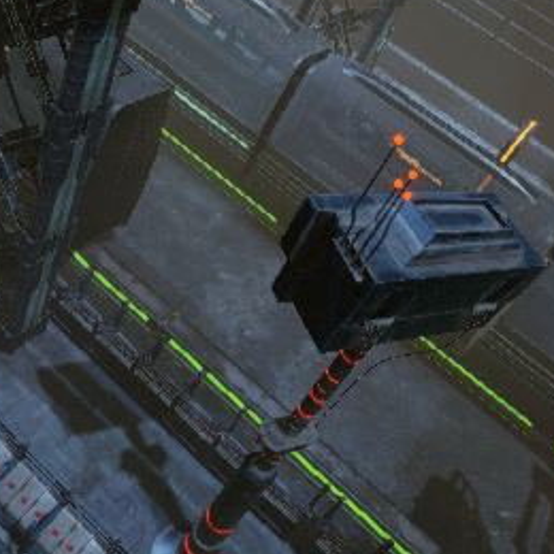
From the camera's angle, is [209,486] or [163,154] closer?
[209,486]

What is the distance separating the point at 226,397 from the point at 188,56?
38.8ft

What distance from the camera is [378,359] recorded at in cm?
2103

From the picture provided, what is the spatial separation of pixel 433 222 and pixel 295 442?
4.55 metres

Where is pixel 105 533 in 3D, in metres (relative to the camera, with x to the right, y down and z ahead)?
(-3.33, 4.84, 13.42)

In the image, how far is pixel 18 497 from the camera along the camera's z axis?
1269 cm

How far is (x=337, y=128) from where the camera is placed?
19.6 m

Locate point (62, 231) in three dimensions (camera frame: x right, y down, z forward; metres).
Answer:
(-4.19, -0.93, 12.99)

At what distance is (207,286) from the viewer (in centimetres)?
2014

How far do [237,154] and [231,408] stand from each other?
26.5 ft

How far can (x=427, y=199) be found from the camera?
725 centimetres

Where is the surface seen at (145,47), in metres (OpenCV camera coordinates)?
(-4.27, -7.45, 21.17)

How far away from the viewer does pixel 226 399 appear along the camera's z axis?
1761 cm

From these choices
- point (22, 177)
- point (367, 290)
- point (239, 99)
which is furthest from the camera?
point (239, 99)

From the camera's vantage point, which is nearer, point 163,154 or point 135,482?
point 135,482

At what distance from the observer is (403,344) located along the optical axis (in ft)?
71.9

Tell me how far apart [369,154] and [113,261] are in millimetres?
7778

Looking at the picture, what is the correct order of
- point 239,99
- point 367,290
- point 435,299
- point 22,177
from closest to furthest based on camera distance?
point 367,290 → point 435,299 → point 22,177 → point 239,99

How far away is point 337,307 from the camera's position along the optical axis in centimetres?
709

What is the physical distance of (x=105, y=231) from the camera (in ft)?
59.7

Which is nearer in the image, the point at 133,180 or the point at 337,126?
the point at 133,180

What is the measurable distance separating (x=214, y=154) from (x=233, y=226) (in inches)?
96.7

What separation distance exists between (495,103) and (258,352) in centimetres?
2144
